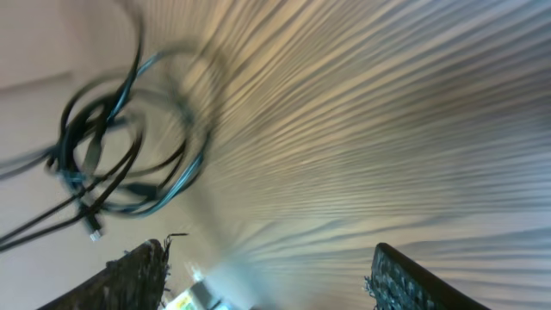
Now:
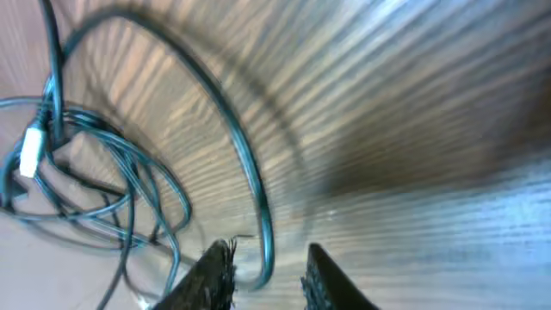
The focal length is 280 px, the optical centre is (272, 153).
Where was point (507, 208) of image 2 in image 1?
out of view
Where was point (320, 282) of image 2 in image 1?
on the gripper
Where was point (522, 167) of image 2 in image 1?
out of view
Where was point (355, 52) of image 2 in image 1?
out of view
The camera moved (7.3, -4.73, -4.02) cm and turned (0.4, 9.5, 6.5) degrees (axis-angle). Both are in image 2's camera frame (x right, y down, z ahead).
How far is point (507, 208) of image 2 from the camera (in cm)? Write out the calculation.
In image 1: out of view, so can't triangulate
Estimated depth: about 7.2 cm
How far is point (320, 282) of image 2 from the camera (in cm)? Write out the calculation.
In image 1: it moves with the camera, so can't triangulate
Estimated depth: about 7.0 cm
